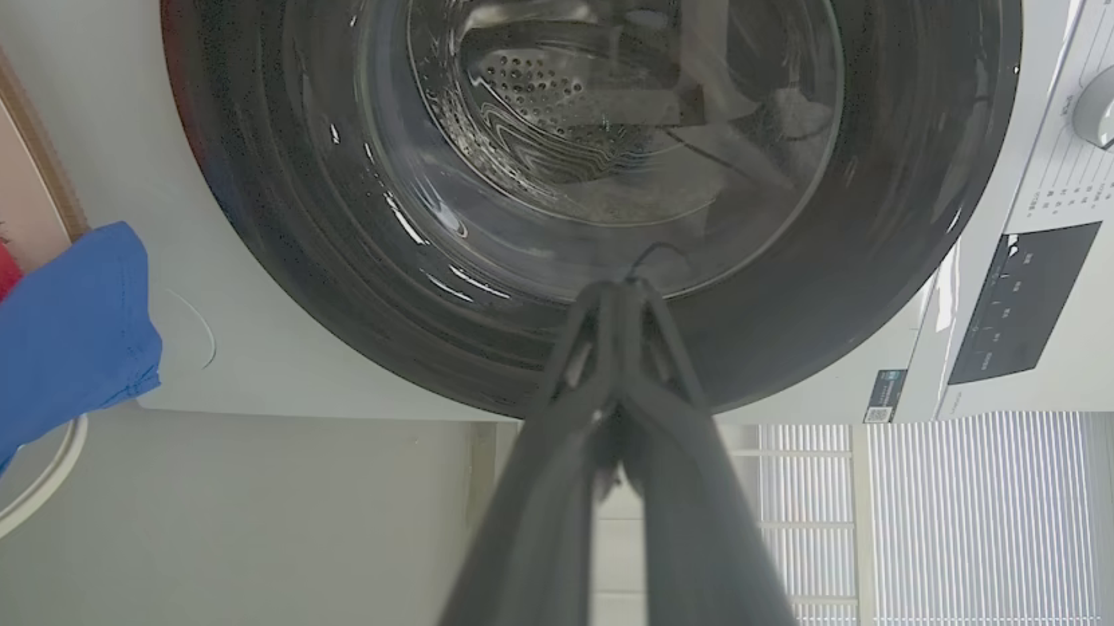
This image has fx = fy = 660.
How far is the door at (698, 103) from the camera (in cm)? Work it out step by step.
Physical span ≈ 49.0 cm
Endpoints: (177, 103), (1012, 103)
Span in pixels = 1012 - 177 = 835 px
Distance from the camera = focal length * physical span / span in pixels = 660 * 49.0 / 835 = 38.7 cm
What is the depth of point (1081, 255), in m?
0.51
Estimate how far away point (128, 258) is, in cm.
41.1
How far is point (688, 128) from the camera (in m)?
0.47
